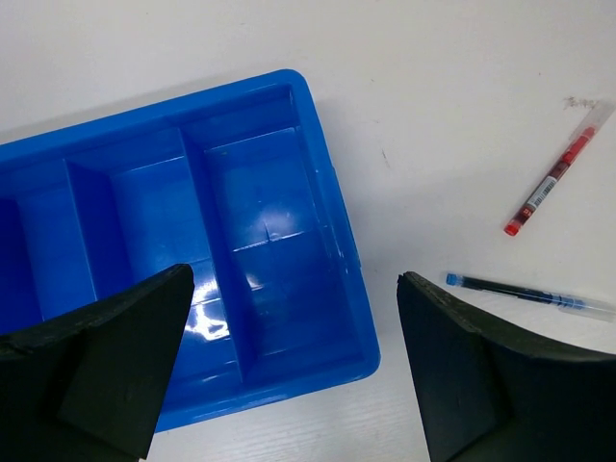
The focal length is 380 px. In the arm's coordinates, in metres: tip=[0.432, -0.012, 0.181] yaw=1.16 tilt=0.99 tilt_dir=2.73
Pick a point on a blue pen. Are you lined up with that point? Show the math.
Blue pen: at (576, 305)
Going straight down, the gripper lands at: (302, 275)
Offset right in the image ≈ 0.227 m
Offset up in the image ≈ -0.023 m
Image right, in the arm's axes = (cos(yaw), sin(yaw)) = (cos(1.16), sin(1.16)) = (0.399, 0.917)
Image up, in the arm's axes = (-sin(yaw), cos(yaw)) = (-0.917, 0.399)
Move = offset right × image right + offset up × image up = 0.227 × (0.399, 0.917) + (-0.023) × (-0.917, 0.399) = (0.112, 0.199) m
Target = tip + move = (0.432, -0.012) + (0.112, 0.199) = (0.544, 0.187) m
Distance to move = √(0.112² + 0.199²) = 0.228 m
Lined up (within 0.02 m)? 0.228 ≥ 0.02, so no
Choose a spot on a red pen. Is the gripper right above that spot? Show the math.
Red pen: at (602, 111)
Going straight down, the gripper lands at: (302, 275)
Offset right in the image ≈ 0.257 m
Offset up in the image ≈ 0.142 m
Image right, in the arm's axes = (cos(yaw), sin(yaw)) = (cos(1.16), sin(1.16)) = (0.399, 0.917)
Image up, in the arm's axes = (-sin(yaw), cos(yaw)) = (-0.917, 0.399)
Move = offset right × image right + offset up × image up = 0.257 × (0.399, 0.917) + 0.142 × (-0.917, 0.399) = (-0.028, 0.292) m
Target = tip + move = (0.432, -0.012) + (-0.028, 0.292) = (0.404, 0.280) m
Distance to move = √((-0.028)² + 0.292²) = 0.293 m
Lined up (within 0.02 m)? 0.293 ≥ 0.02, so no
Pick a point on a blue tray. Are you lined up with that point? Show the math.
Blue tray: at (215, 180)
Going straight down, the gripper lands at: (302, 275)
Offset right in the image ≈ -0.073 m
Offset up in the image ≈ 0.078 m
Image right, in the arm's axes = (cos(yaw), sin(yaw)) = (cos(1.16), sin(1.16)) = (0.399, 0.917)
Image up, in the arm's axes = (-sin(yaw), cos(yaw)) = (-0.917, 0.399)
Move = offset right × image right + offset up × image up = -0.073 × (0.399, 0.917) + 0.078 × (-0.917, 0.399) = (-0.101, -0.036) m
Target = tip + move = (0.432, -0.012) + (-0.101, -0.036) = (0.331, -0.048) m
Distance to move = √((-0.101)² + (-0.036)²) = 0.107 m
Lined up (within 0.02 m)? 0.107 ≥ 0.02, so no
